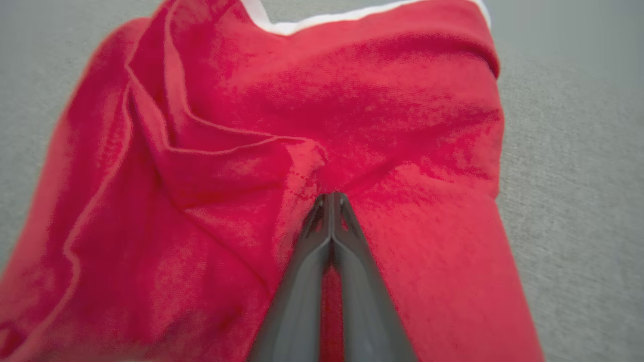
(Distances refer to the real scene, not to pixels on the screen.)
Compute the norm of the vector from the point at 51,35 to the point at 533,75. 16.3 inches
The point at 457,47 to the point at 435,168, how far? 1.9 inches
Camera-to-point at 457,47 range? 3.8 inches
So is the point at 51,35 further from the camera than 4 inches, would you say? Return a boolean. True
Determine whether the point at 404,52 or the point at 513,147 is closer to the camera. The point at 404,52
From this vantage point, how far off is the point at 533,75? 7.1 inches
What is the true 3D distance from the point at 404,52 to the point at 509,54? 6.5 inches
